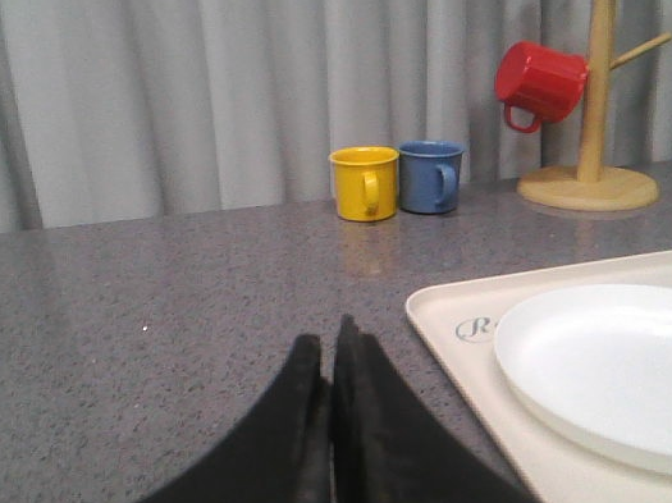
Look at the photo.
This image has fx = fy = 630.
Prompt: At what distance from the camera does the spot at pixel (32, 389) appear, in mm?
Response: 416 millimetres

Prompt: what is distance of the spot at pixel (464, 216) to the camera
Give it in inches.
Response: 26.9 inches

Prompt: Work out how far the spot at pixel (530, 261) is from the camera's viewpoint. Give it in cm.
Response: 56.1 centimetres

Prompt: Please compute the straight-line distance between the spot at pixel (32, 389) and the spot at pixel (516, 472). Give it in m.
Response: 0.305 metres

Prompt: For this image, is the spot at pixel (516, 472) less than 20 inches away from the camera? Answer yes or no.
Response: yes

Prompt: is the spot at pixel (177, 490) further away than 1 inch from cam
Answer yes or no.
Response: yes

